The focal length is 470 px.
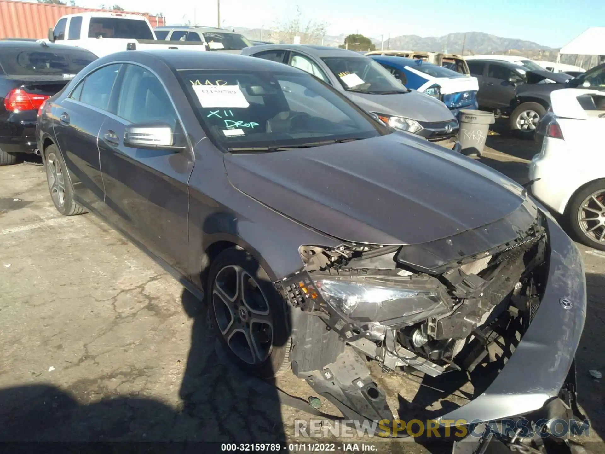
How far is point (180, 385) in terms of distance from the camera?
8.91 feet

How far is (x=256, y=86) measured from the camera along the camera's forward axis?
3402 mm

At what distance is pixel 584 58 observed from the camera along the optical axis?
107 ft

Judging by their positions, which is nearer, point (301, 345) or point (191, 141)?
point (301, 345)

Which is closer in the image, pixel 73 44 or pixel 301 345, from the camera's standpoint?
pixel 301 345

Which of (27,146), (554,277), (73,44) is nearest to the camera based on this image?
(554,277)

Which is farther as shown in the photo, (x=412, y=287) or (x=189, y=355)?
(x=189, y=355)

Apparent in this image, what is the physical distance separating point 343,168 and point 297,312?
2.92 ft

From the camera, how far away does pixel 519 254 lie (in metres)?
2.51

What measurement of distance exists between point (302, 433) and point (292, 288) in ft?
2.70

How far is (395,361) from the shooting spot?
7.41 ft

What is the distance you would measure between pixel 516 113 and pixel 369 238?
10.1 meters

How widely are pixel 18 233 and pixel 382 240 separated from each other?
404cm

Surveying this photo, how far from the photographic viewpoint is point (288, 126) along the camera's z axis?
3199 mm

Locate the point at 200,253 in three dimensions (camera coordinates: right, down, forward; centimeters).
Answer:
(-61, 16, 283)

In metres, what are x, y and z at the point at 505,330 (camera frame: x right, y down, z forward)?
(1.07, 0.54, 2.49)

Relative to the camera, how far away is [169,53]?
3.55 m

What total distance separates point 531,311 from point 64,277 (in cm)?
344

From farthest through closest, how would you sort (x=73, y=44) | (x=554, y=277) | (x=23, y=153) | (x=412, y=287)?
(x=73, y=44) > (x=23, y=153) > (x=554, y=277) > (x=412, y=287)

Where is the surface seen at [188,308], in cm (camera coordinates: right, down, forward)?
(-84, 60, 348)

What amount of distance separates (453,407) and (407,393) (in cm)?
27

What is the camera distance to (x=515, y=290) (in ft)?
8.70

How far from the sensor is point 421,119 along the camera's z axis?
6562 millimetres
